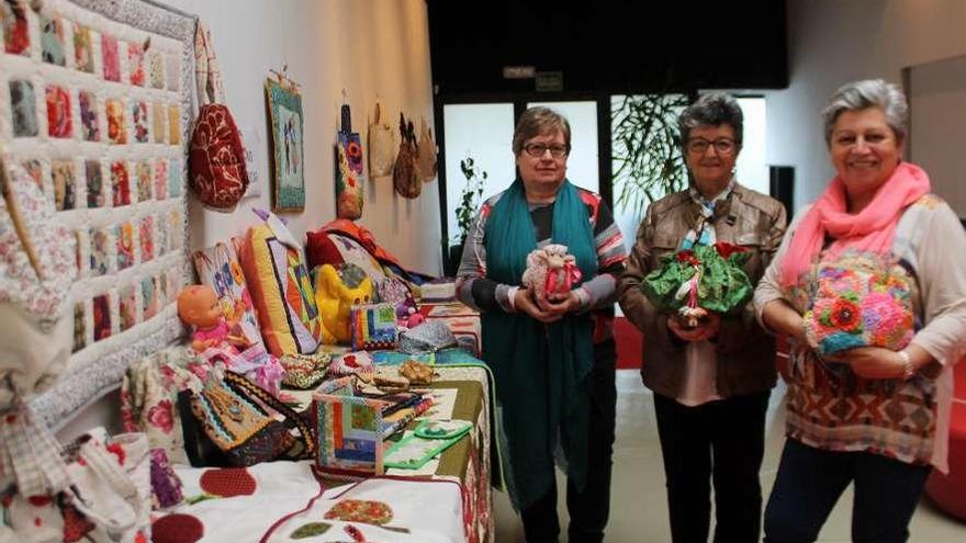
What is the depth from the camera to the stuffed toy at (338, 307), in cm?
287.3
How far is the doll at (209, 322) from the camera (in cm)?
191.8
